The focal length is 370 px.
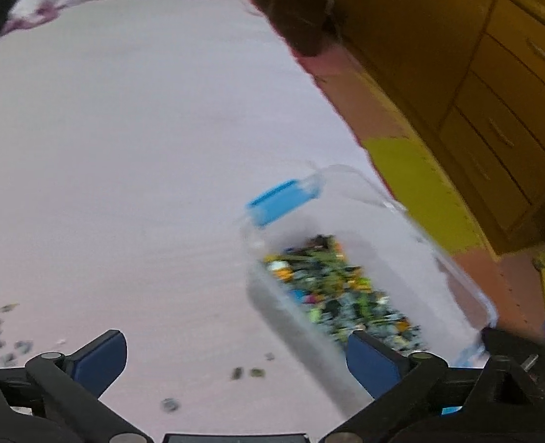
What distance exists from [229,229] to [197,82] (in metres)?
0.454

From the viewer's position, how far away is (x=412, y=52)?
1477 mm

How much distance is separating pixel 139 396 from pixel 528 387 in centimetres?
42.2

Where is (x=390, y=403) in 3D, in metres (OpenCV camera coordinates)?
(0.028, 0.040, 0.072)

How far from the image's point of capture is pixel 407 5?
1.399 metres

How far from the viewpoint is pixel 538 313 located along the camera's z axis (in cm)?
109.7

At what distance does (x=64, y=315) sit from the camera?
432mm

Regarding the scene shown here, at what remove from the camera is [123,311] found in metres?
0.451

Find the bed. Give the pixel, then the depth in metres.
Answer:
[112,146], 0.651 metres

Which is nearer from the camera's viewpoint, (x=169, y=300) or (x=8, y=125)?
(x=169, y=300)

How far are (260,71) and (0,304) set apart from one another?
0.782 m

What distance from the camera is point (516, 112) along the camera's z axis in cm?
101.0

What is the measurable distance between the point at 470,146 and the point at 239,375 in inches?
50.84

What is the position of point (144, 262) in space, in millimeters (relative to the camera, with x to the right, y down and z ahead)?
(-184, 58, 502)

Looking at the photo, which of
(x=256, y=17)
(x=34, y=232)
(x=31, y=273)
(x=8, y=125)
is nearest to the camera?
(x=31, y=273)

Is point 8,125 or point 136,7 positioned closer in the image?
point 8,125

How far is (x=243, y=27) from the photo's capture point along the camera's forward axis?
1072 millimetres

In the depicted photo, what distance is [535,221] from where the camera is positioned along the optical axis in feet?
3.570
